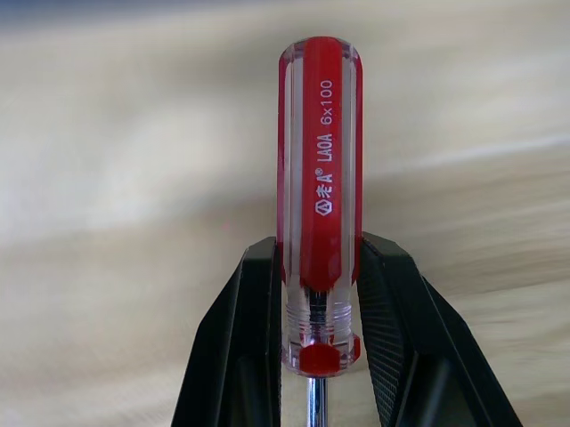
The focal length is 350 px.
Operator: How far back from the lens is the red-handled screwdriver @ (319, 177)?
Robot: 3.5 inches
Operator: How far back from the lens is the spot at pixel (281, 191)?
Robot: 3.7 inches
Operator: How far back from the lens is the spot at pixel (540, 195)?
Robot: 5.7 inches
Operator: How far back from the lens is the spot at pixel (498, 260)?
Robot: 5.4 inches
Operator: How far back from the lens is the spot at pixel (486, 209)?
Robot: 5.7 inches
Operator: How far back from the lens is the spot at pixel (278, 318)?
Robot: 2.7 inches
